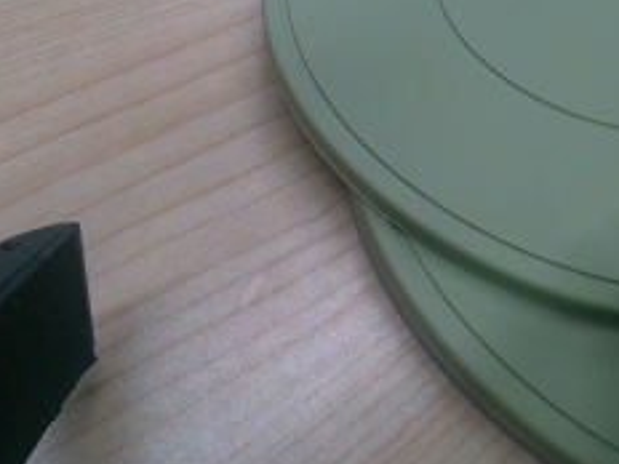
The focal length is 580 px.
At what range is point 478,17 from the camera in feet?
0.420

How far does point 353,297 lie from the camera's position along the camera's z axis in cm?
11.3

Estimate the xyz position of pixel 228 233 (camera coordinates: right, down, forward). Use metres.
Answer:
(-0.017, 0.000, 0.118)

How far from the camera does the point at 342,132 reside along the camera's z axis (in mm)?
112

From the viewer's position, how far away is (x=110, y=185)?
0.121 metres

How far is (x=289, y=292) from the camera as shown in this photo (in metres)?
0.113

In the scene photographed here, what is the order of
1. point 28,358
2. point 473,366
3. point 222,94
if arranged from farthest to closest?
point 222,94, point 473,366, point 28,358

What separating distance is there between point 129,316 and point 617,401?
86mm

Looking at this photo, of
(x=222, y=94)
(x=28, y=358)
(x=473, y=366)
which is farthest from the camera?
(x=222, y=94)

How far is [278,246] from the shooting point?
0.117 meters

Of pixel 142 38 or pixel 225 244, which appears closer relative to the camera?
pixel 225 244

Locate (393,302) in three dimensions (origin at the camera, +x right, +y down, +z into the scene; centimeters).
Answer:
(1.6, 1.3, 10.9)

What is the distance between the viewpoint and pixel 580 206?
0.107 m

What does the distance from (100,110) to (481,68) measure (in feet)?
0.277

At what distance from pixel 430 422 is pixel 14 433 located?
2.63 inches

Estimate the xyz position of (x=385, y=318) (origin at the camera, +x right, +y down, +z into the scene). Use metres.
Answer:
(0.014, 0.016, 0.111)

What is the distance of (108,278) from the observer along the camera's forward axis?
112 mm

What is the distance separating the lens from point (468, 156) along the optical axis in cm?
11.0

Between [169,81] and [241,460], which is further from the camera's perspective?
[169,81]

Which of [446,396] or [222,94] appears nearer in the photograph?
[446,396]

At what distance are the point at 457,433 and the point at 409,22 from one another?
8.5 centimetres

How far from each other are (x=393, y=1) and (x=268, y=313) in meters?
0.074
